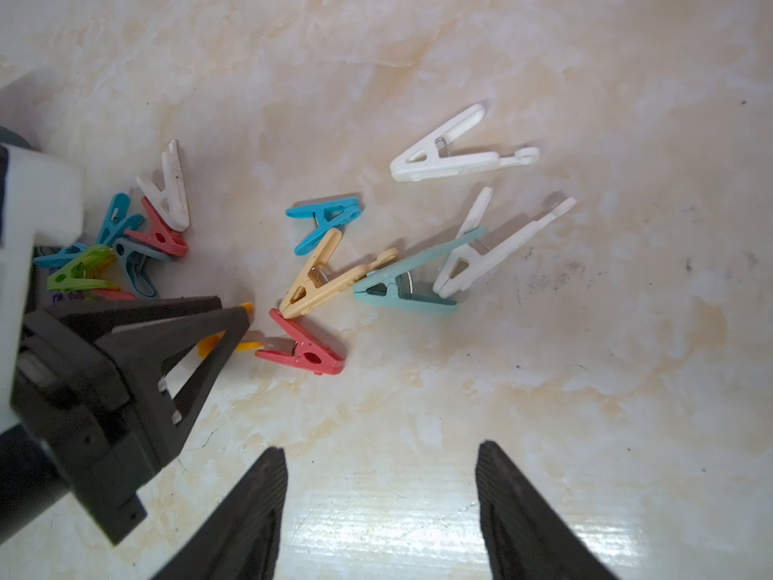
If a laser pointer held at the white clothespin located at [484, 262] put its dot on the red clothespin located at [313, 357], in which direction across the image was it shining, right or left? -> left
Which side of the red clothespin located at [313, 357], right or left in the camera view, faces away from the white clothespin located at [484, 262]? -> left
